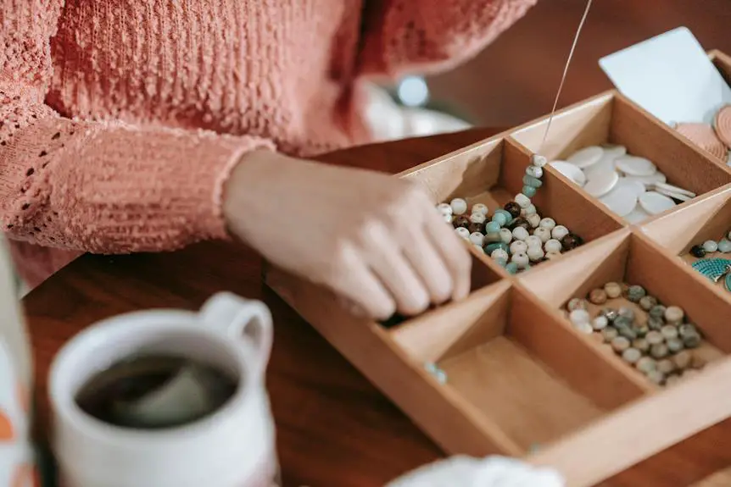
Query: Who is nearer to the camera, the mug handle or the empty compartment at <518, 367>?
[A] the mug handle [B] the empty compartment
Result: A
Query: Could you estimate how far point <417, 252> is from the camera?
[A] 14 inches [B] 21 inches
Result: B
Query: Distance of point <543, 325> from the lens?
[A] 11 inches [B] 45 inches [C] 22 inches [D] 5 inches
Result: C
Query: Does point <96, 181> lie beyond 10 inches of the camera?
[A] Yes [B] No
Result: A
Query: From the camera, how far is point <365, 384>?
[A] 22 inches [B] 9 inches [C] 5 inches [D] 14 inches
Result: A
